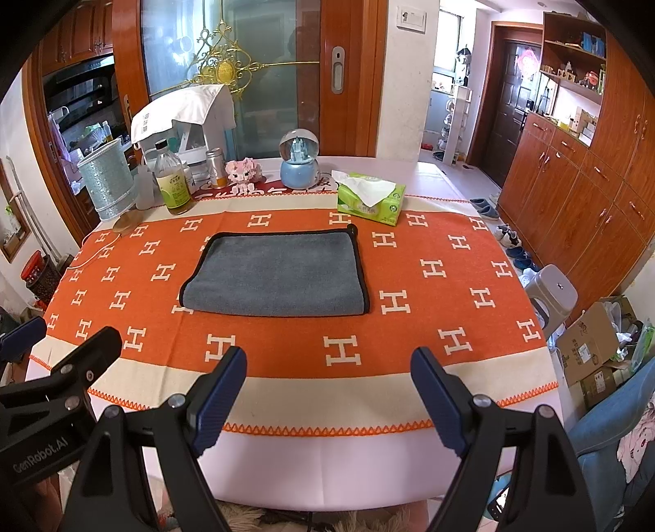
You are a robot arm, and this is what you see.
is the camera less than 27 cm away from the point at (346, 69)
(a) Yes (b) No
(b)
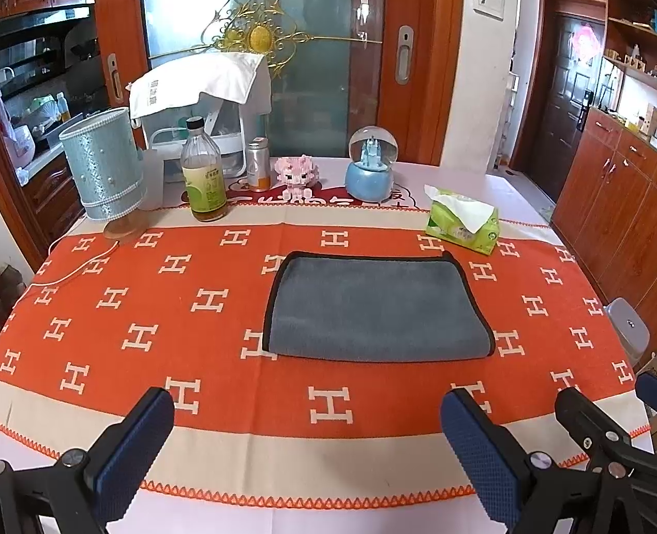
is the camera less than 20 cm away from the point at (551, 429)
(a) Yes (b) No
(b)
